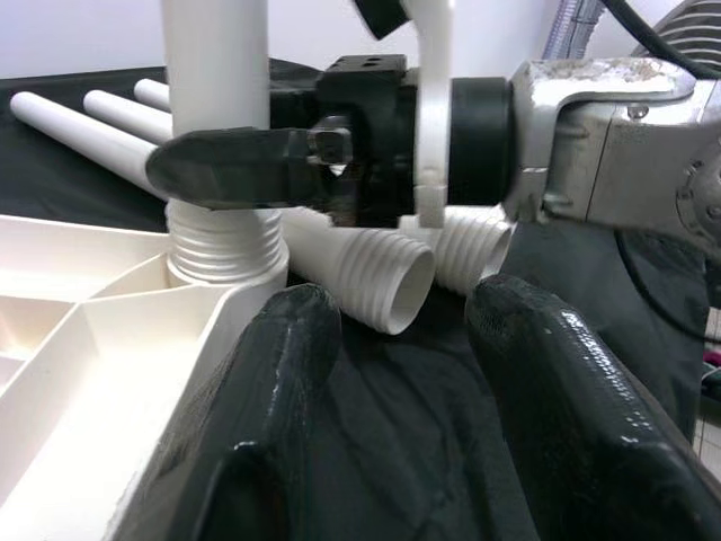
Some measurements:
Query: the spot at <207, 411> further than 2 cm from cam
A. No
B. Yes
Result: B
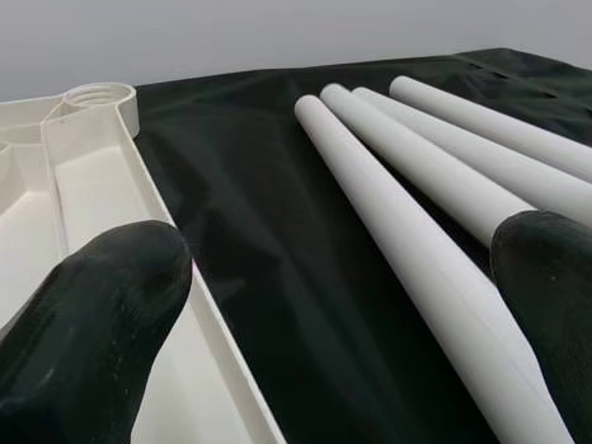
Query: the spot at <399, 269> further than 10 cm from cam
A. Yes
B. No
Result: A
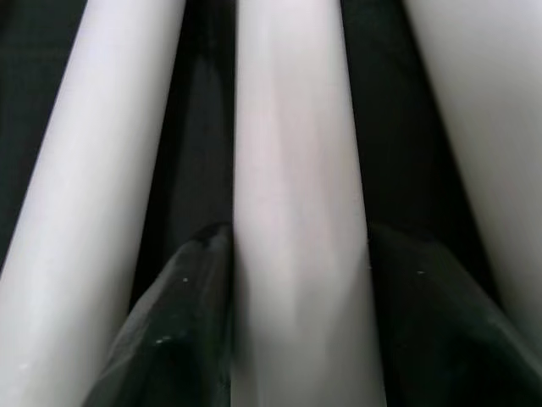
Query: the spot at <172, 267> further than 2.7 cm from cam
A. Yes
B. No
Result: A
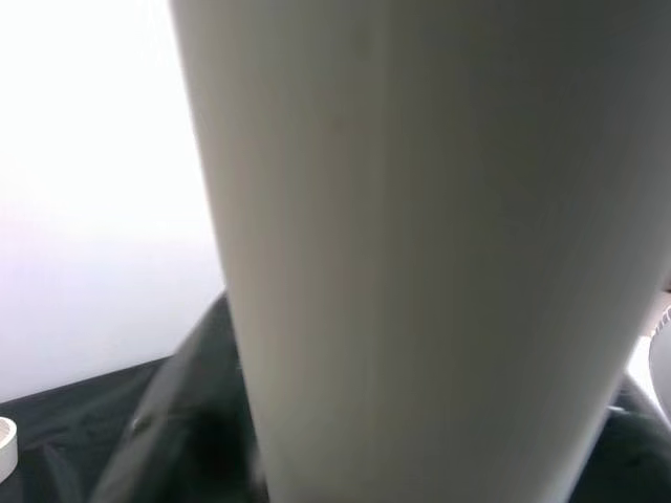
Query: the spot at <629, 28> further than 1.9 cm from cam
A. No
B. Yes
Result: B
